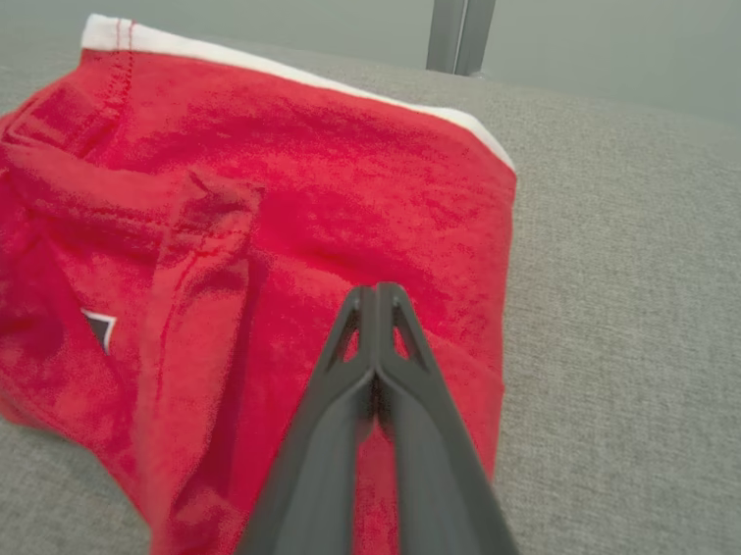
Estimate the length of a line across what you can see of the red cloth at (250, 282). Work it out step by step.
Physical span ≈ 13.3 cm
Opposite edges: (76, 441), (439, 110)
Span in the image = √((439 − 76)² + (441 − 110)²) = 491 px
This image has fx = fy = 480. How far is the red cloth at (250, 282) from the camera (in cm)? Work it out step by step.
Depth = focal length × physical span ÷ span in the image = 480 × 13.3 ÷ 491 = 13.0 cm
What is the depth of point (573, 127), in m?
0.274
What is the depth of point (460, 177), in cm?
13.9
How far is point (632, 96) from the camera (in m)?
0.558
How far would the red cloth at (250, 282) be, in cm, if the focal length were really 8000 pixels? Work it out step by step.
Depth = focal length × physical span ÷ span in the image = 8000 × 13.3 ÷ 491 = 216.7 cm
